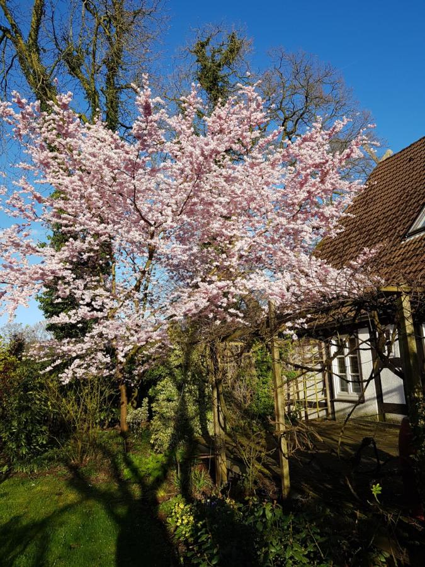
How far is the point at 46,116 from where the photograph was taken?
7.46 meters

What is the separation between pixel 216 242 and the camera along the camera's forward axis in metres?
8.16

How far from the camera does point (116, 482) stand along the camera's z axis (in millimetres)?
6430

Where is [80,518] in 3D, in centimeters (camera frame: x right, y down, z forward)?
(-184, 327, 520)

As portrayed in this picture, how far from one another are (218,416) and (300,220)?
17.0 feet

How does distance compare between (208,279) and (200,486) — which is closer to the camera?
(200,486)

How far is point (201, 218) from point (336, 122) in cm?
411

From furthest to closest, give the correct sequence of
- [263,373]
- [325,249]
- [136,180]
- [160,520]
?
[325,249], [263,373], [136,180], [160,520]

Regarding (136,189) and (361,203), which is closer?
(136,189)

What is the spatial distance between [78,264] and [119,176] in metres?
2.84

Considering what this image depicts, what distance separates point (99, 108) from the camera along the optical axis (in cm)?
1048

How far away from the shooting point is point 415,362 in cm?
299

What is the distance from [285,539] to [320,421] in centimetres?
711

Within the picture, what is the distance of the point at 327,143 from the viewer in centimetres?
905

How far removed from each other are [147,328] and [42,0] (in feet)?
32.5

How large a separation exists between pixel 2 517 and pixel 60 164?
637 cm

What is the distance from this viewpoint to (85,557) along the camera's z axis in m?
4.34

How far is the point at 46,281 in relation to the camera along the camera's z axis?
736 cm

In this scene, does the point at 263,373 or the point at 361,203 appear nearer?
the point at 263,373

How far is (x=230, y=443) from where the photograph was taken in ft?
18.4

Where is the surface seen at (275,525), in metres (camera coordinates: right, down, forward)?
(0.61, 2.34, 3.61)

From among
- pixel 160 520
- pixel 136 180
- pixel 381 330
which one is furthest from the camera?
pixel 136 180

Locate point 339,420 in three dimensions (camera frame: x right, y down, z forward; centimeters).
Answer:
(343, 371, 1009)
